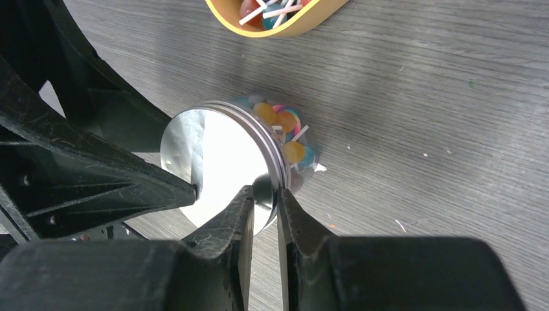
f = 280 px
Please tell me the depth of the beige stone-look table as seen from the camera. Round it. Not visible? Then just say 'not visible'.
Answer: not visible
Tell me how far it is between pixel (375, 55) and the lid at (207, 149). Round it. Not visible? Then just say 'not visible'.
Answer: About 11cm
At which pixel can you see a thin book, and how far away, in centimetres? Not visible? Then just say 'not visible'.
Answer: not visible
